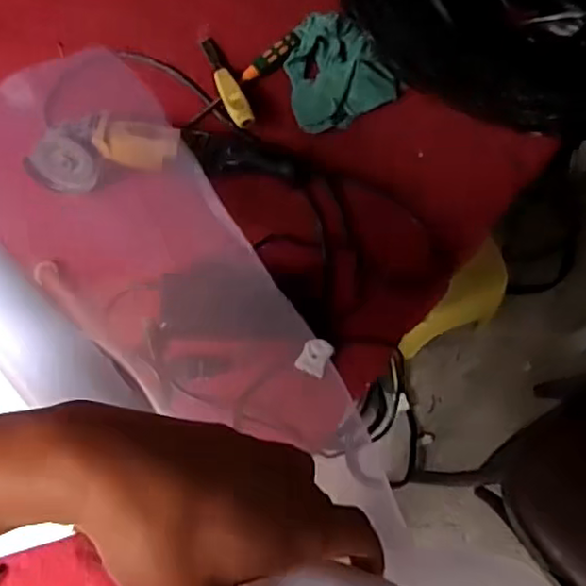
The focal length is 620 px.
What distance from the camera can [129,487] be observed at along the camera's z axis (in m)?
0.257

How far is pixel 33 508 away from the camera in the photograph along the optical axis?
0.253 metres

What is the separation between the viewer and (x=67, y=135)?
0.777m

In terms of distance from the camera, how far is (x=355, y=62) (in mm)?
905

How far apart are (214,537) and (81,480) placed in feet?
0.210

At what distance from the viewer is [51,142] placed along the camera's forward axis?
0.776 m

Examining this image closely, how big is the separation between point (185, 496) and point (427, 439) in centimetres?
140.2

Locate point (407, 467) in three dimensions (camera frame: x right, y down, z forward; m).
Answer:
(0.249, 0.410, 1.537)

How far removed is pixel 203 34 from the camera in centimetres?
92.4

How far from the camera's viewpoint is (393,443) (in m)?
1.553

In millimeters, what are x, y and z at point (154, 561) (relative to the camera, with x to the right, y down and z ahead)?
(-61, 114, 260)

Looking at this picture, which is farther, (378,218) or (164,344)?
(378,218)

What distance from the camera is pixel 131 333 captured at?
2.479ft

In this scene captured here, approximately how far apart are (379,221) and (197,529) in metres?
0.626

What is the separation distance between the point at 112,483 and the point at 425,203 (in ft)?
2.194

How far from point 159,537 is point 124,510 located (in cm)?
1.9

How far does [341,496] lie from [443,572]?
268 mm

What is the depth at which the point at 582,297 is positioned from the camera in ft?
5.918

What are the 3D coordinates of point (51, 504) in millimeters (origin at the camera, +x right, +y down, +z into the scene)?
(-103, 89, 251)
